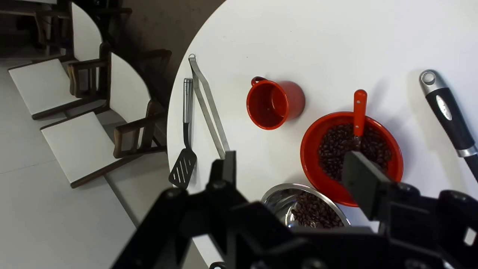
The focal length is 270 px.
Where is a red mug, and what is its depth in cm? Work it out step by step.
Location: (276, 98)
Edge pixels: (246, 100), (303, 109)
Apparent span = √((303 − 246)² + (109 − 100)²) = 58 px
True span ≈ 11.2 cm
Distance from the camera = focal length × true span / apparent span = 270 × 11.2 / 58 = 52.1 cm
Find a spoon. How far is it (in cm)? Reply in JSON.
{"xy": [360, 93], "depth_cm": 40.8}
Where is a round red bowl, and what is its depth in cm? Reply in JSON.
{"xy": [327, 186], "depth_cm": 53.3}
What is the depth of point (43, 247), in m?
1.321
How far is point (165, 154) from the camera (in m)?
1.939
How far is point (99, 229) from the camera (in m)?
1.459
